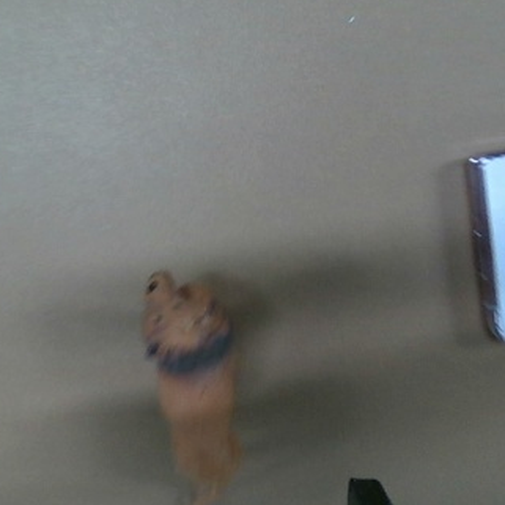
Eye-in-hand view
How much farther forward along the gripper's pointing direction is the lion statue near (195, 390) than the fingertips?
Around 6.4 centimeters to go.

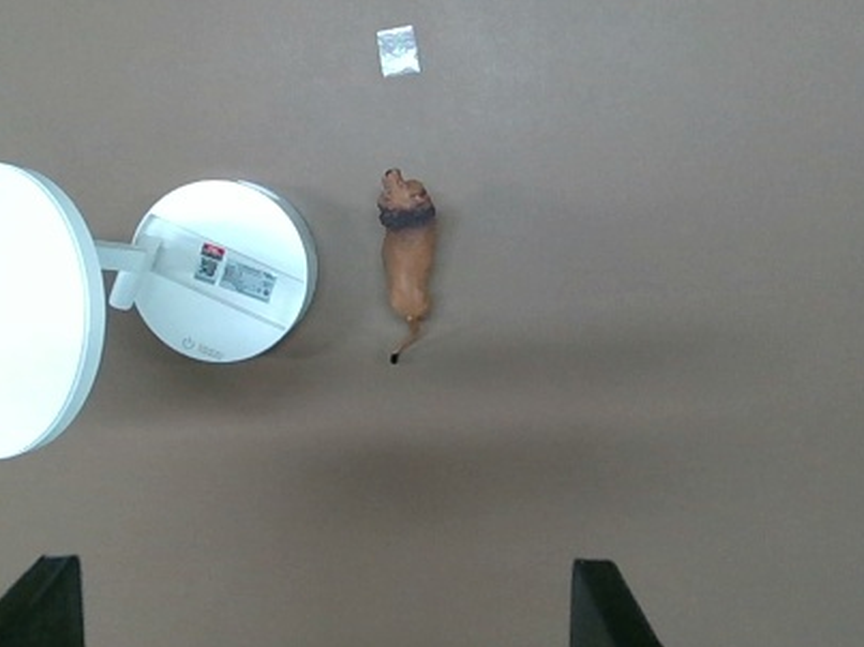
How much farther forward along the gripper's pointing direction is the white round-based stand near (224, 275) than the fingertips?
Around 37.3 centimeters to go.

